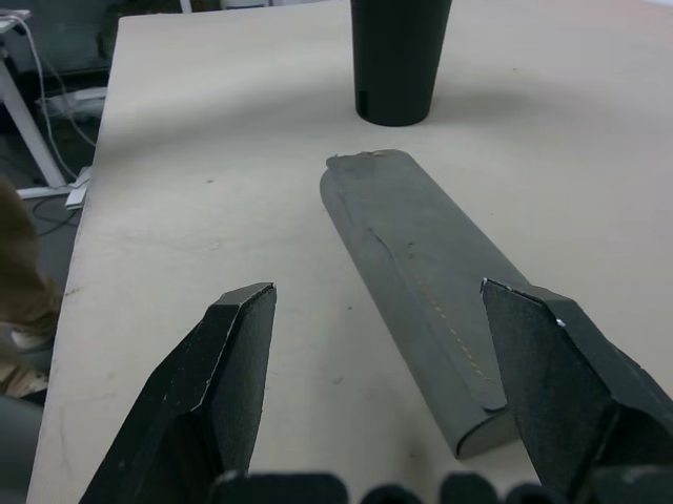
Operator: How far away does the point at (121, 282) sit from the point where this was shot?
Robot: 6.6 in or so.
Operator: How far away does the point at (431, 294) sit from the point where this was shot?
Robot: 4.7 in or so.
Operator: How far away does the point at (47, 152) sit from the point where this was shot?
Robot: 48.7 in or so.
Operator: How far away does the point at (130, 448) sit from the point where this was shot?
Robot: 2.0 in or so.
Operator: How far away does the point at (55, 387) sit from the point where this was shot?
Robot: 5.2 in or so.
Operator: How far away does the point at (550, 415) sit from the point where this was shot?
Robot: 2.7 in or so.
